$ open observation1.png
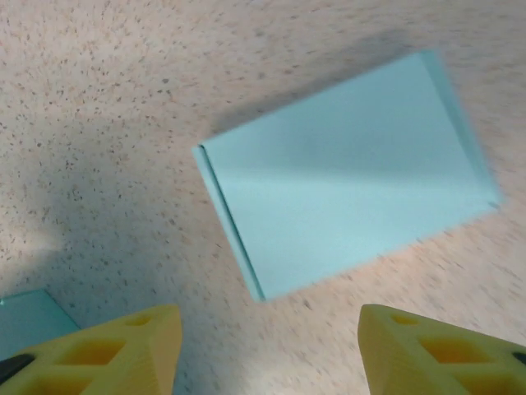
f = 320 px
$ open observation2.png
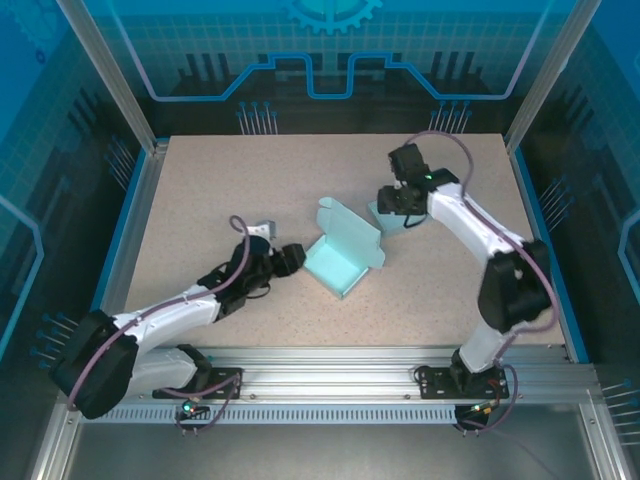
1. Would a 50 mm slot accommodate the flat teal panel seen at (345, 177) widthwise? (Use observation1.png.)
no
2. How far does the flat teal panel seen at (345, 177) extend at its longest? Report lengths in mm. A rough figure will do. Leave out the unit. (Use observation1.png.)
153
